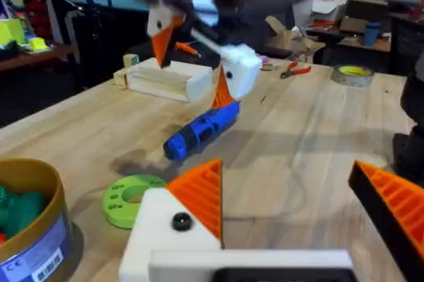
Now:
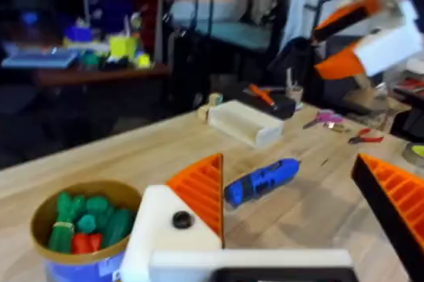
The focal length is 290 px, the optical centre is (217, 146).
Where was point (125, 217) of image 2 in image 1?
[35, 203]
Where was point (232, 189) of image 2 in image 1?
[173, 143]
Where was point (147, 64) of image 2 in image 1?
[45, 46]
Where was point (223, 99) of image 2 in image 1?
[140, 60]
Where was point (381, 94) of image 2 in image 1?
[297, 36]
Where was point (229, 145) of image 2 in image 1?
[158, 104]
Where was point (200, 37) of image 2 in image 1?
[100, 8]
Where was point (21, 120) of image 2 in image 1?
out of view
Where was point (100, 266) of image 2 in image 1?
[7, 271]
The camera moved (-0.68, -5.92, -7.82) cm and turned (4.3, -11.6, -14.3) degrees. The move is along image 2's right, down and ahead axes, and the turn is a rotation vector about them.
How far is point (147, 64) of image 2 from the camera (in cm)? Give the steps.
In image 1: (45, 46)
Lens distortion: small
Without the rotation = (45, 46) rotated by (-4.3, 11.6, 14.3) degrees = (143, 49)
Shift in y = 49 - 64 = -15 px
Pixels from centre = 49 - 146 = -97 px
Depth = (focal length × move down - pixels from centre × move ahead) / shift = (290 × (-5.92) - (-97) × (-7.82)) / (-15) = (-1716.8 - 758.54) / (-15) = -2475.34 / (-15) = 165.0 cm
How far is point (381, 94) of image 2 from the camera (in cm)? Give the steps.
In image 1: (297, 36)
Lens distortion: small
Without the rotation = (297, 36) rotated by (-4.3, 11.6, 14.3) degrees = (386, 83)
Shift in y = 83 - 94 = -11 px
Pixels from centre = 83 - 146 = -63 px
Depth = (focal length × move down - pixels from centre × move ahead) / shift = (290 × (-5.92) - (-63) × (-7.82)) / (-11) = (-1716.8 - 492.66) / (-11) = -2209.46 / (-11) = 200.9 cm
